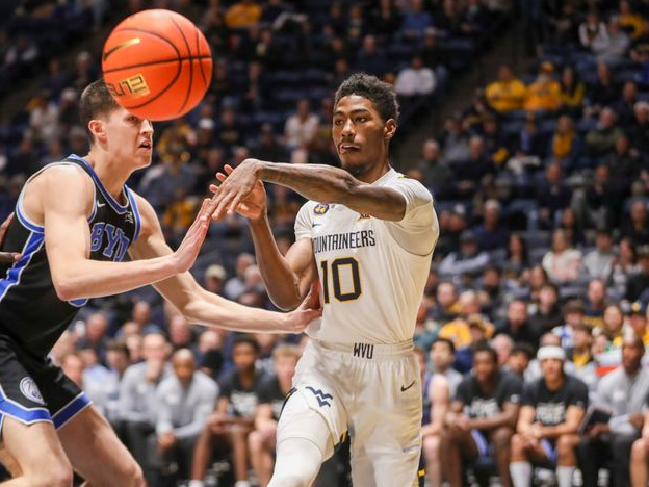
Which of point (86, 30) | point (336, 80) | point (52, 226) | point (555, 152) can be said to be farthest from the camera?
point (86, 30)

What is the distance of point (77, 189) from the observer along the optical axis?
488 centimetres

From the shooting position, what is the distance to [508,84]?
1503 cm

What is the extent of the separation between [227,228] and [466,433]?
19.7 ft

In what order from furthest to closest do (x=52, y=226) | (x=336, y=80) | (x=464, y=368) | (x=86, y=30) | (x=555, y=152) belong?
(x=86, y=30), (x=336, y=80), (x=555, y=152), (x=464, y=368), (x=52, y=226)

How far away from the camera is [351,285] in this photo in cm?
505

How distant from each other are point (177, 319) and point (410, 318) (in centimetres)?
682

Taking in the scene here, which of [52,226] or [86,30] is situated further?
[86,30]

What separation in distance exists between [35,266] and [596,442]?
5447mm

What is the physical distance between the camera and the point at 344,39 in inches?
676

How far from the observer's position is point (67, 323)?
17.0 ft

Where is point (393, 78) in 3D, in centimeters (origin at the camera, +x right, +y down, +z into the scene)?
(94, -224, 1601)

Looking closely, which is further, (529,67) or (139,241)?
(529,67)

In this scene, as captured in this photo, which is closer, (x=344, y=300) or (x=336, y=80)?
(x=344, y=300)

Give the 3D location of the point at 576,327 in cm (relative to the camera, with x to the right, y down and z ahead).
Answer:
(212, 70, 988)

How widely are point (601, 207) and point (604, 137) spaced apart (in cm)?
131

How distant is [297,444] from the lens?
4652mm

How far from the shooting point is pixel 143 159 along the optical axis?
5.20m

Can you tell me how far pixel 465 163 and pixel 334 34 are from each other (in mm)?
4333

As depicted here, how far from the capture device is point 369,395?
491 centimetres

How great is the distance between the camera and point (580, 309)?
33.5ft

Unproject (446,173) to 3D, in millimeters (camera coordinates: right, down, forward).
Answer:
(1461, -839, 14070)

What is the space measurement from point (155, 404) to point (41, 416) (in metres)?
5.82
